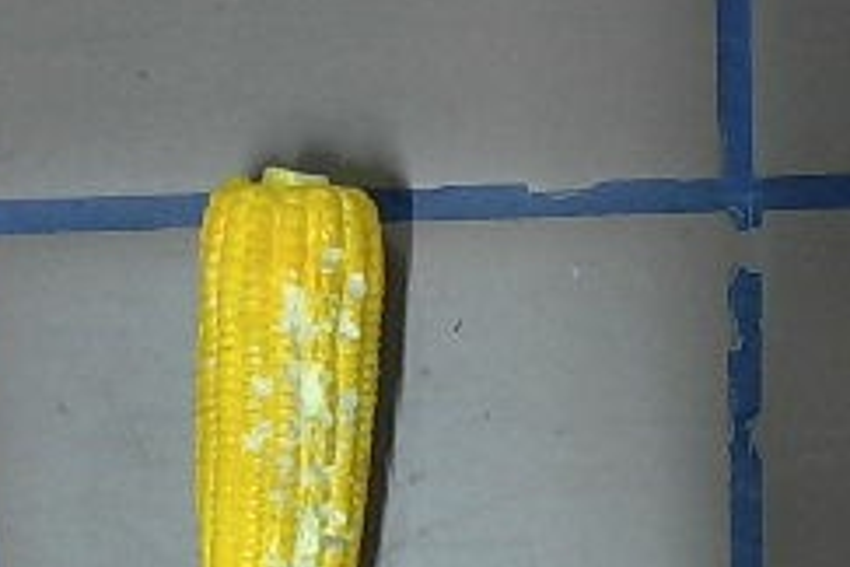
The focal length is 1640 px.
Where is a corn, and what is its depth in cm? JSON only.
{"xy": [288, 243], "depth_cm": 43.6}
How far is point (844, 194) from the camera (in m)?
0.473
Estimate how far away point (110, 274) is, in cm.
47.9
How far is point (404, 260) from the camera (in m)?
0.478
